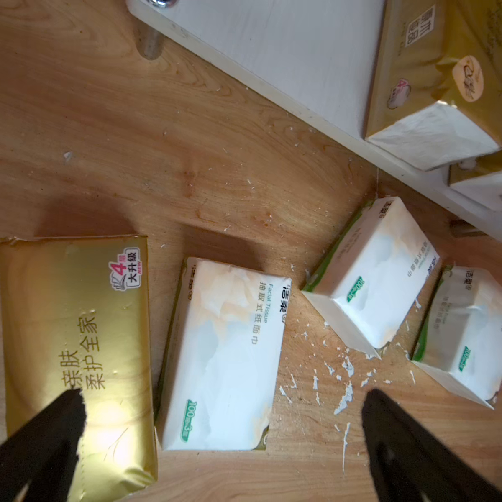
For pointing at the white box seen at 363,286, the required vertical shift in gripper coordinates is down.
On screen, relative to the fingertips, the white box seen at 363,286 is higher.
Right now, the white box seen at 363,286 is 222 millimetres from the gripper tips.
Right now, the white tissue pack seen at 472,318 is 380 millimetres from the gripper tips.
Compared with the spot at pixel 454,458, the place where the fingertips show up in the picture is higher.
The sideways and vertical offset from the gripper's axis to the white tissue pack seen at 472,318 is 298 millimetres right and 134 millimetres down.
